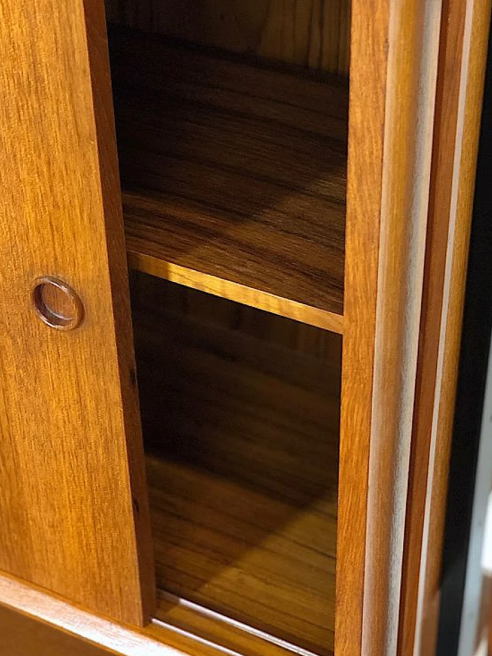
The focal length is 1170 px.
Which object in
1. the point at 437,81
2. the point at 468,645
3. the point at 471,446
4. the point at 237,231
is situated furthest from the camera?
the point at 468,645

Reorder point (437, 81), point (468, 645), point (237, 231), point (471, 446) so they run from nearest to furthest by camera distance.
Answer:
point (437, 81)
point (237, 231)
point (471, 446)
point (468, 645)

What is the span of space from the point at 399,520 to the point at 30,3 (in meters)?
0.37

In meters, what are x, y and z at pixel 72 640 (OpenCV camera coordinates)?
(-0.16, 0.30, 1.13)

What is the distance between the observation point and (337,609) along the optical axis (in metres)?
0.69

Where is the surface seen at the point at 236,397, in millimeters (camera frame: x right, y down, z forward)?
(-8, 59, 995)

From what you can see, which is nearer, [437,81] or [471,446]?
[437,81]

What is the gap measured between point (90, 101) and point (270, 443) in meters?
0.44

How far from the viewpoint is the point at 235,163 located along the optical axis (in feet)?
2.38

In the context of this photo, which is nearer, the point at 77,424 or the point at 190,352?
the point at 77,424

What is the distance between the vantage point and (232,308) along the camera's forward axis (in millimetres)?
1045

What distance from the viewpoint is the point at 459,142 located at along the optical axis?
585 mm

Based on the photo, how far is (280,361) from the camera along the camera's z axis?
1018mm

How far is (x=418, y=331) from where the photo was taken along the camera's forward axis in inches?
25.4

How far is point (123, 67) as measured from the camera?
0.83m

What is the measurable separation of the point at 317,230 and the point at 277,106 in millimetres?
155

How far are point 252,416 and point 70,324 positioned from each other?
13.3 inches

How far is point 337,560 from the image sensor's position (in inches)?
26.7

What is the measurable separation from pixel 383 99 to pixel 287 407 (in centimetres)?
50

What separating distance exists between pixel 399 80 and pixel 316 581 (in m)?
0.41

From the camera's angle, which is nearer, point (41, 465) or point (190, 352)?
point (41, 465)

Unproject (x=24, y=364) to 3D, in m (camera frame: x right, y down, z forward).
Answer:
(-0.13, 0.02, 0.71)

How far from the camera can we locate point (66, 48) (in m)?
0.56
